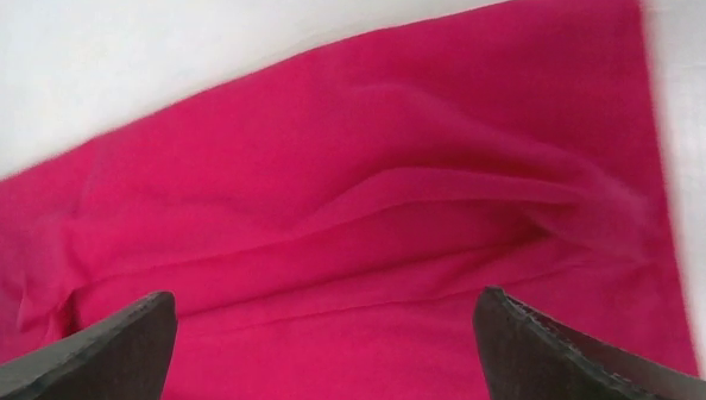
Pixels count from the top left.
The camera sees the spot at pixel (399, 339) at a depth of 27.1 cm.
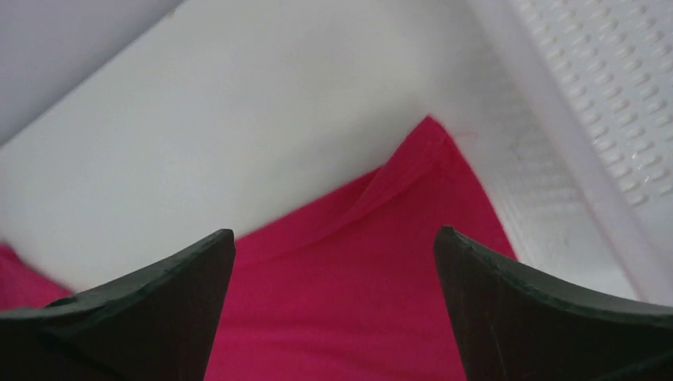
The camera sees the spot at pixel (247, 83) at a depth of 29.8 cm.
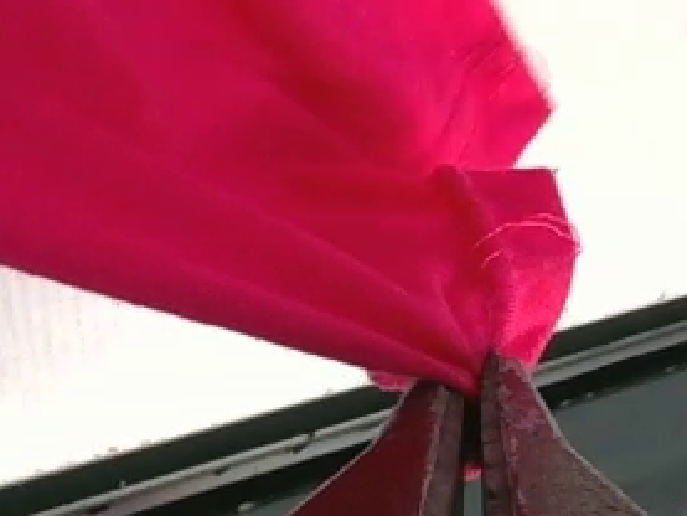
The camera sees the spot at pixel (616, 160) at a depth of 26.5 cm.
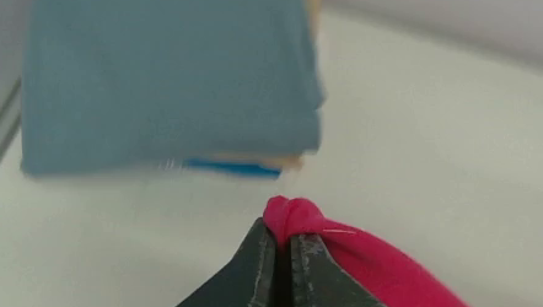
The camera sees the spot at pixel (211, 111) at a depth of 49.6 cm.
